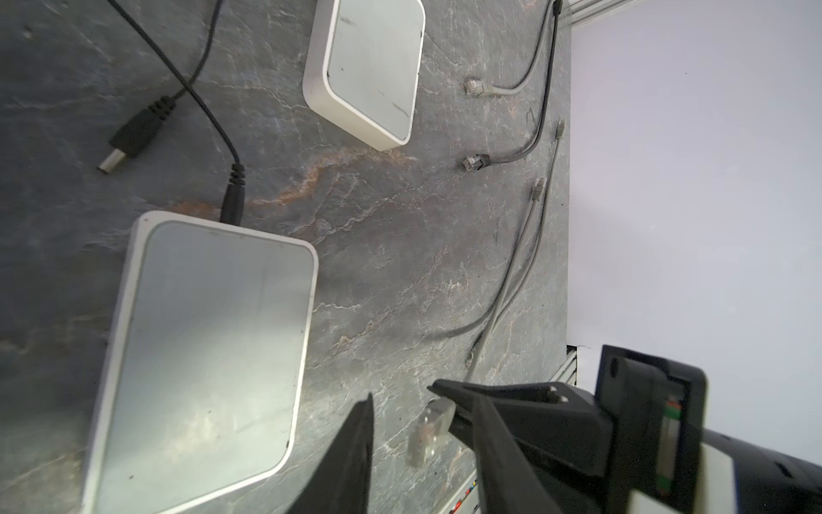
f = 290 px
Drag the power lead at <233, 193> horizontally toward the nearest side edge of the frame. Which of its sides is at the front, right or left? Answer: Left
If the picture loses rows of pixels from its bottom, does the power lead at <233, 193> outlast the white switch at <200, 356>? Answer: Yes
Seen from the wrist camera, if a straight sideways move brings the gripper against the white switch at <200, 356>, which side of the white switch at <200, 356>, right or left, gets touched? Answer: Right
